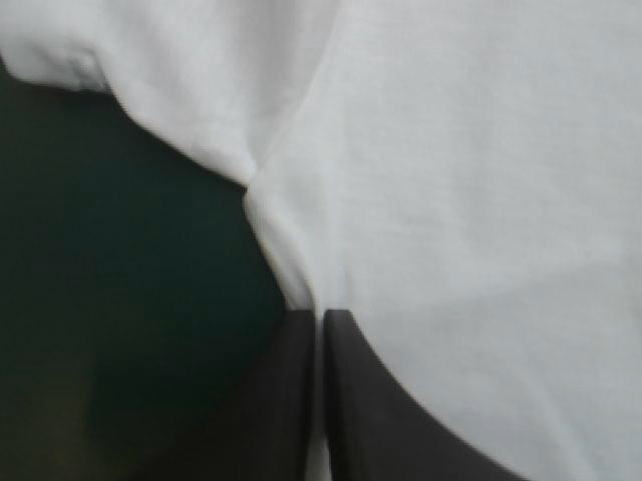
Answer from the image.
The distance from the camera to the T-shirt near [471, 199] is thirteen centimetres.
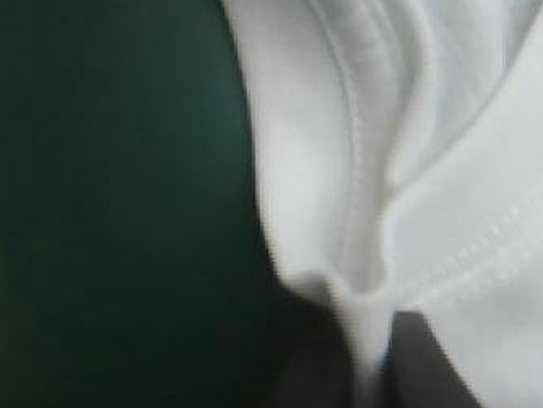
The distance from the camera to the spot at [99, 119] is twelve centimetres.
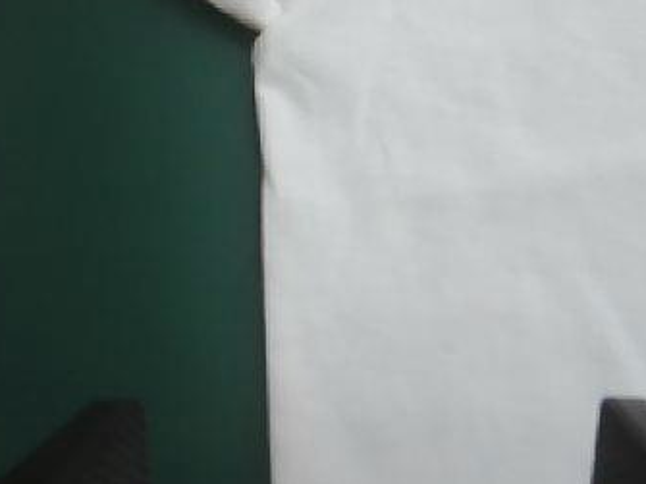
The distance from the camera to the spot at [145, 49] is twenty-one centimetres.
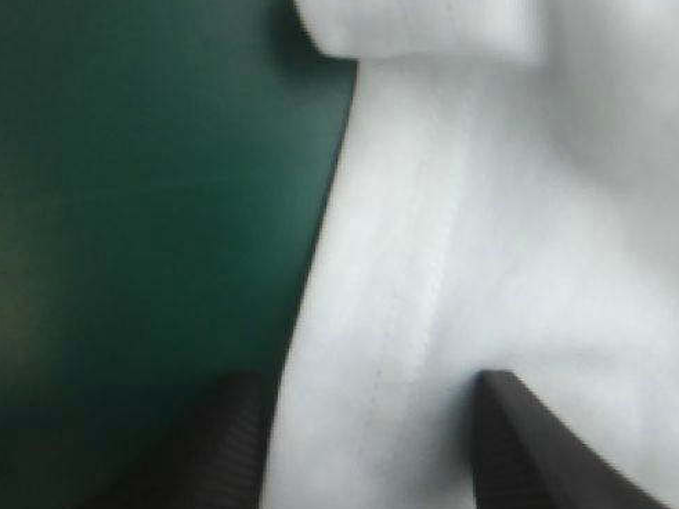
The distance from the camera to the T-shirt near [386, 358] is twelve centimetres.
